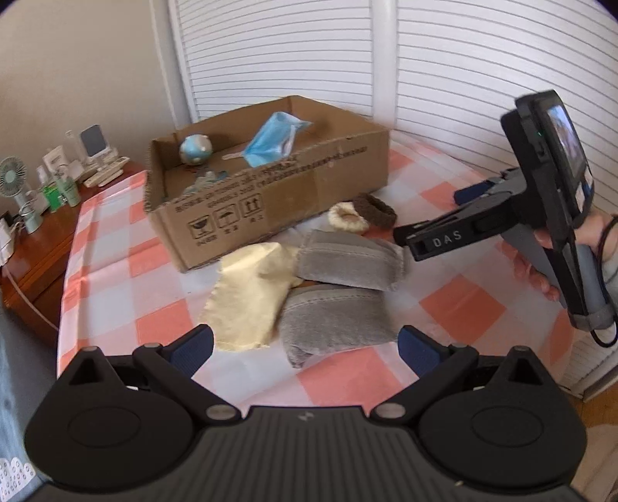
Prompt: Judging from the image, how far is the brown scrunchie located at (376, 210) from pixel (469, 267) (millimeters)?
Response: 103 mm

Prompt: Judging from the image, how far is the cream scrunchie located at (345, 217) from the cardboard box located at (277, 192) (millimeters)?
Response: 75 mm

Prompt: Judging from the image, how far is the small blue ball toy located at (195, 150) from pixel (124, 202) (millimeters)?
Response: 140 mm

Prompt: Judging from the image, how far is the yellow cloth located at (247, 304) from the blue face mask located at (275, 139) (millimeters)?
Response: 201 mm

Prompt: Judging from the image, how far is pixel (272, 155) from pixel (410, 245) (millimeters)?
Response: 213 mm

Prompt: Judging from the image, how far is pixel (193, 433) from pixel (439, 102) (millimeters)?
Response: 543 mm

